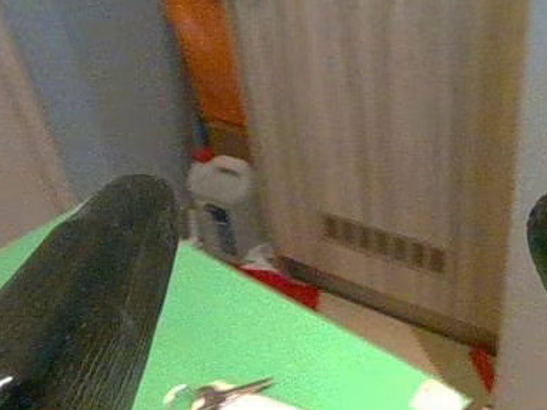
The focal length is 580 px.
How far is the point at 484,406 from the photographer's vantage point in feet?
3.135

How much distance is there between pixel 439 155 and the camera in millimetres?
857

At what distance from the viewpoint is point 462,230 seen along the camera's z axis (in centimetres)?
90.3

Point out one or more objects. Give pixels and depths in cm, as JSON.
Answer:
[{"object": "green table", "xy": [346, 385], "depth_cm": 40.8}, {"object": "wooden door", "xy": [374, 55], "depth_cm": 83.0}]

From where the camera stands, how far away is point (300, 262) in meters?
1.168

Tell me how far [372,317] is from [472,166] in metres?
0.435

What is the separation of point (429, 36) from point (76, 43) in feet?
2.112

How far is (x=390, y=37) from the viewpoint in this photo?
2.634 feet

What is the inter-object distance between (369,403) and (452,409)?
53 mm

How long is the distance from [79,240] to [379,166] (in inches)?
34.51

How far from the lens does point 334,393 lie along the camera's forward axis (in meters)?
0.404

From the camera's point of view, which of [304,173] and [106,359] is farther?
[304,173]

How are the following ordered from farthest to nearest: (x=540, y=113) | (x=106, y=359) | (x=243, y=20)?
1. (x=243, y=20)
2. (x=540, y=113)
3. (x=106, y=359)

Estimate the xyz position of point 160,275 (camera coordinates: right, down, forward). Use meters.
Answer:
(-0.017, 0.011, 0.094)

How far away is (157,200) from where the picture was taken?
3.75 inches

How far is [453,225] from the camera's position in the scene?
90.6 cm

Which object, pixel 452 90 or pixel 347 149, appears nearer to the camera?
pixel 452 90

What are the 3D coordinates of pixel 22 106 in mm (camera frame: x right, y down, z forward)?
(-427, -169, 1020)
